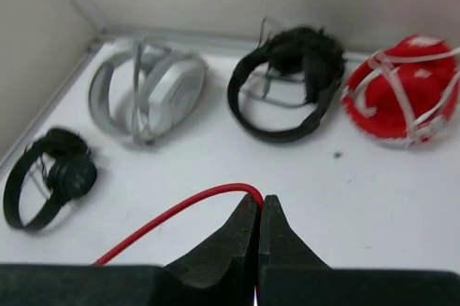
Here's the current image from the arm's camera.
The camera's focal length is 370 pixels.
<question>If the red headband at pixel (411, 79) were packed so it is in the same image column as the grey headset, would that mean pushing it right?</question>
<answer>No.</answer>
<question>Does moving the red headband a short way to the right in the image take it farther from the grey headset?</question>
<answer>Yes.</answer>
